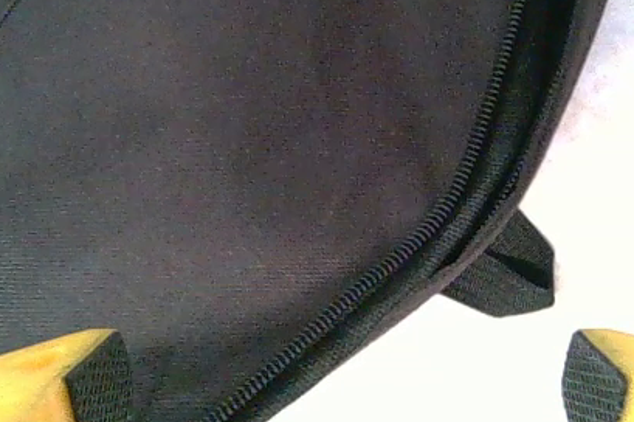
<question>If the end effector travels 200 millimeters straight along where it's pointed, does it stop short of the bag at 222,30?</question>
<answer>no</answer>
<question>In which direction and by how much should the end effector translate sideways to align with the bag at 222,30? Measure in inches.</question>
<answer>1.4 inches to the left</answer>
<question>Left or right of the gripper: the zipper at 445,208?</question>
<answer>right</answer>
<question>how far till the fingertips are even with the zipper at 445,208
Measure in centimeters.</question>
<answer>5.7 centimeters</answer>
